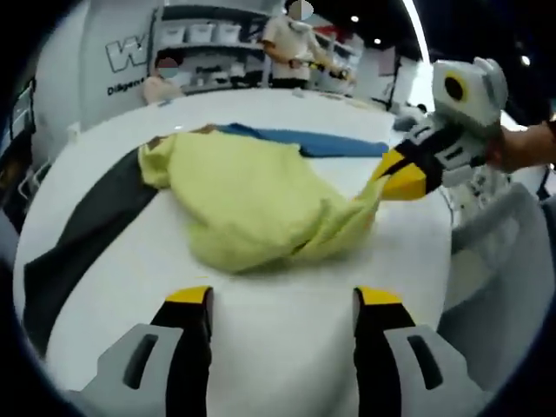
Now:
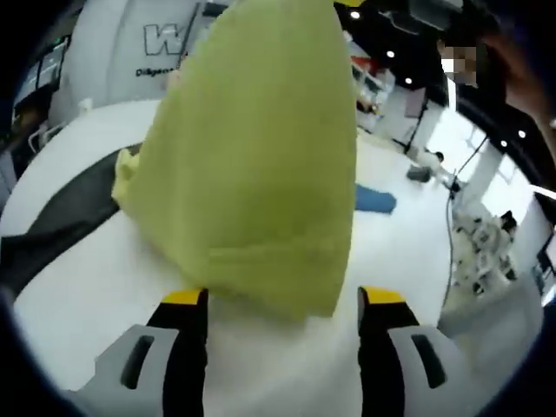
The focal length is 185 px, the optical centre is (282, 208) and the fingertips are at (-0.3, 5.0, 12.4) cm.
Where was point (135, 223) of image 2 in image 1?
[179, 198]
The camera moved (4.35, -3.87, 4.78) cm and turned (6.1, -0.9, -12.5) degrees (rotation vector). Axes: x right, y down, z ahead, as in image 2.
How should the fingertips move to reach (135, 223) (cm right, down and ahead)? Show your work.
Same point in image 1: (179, 198)
Lens distortion: too large to triangulate
Estimated depth ≈ 15.2 cm
Right of the camera ≈ -16.0 cm
Down from the camera ≈ 1.7 cm
From the fingertips = (right, down, depth) − fingertips = (-16.0, 1.7, 15.2) − (-0.3, 5.0, 12.4) = (-15.7, -3.3, 2.8) cm
Is that point where the fingertips would close? no
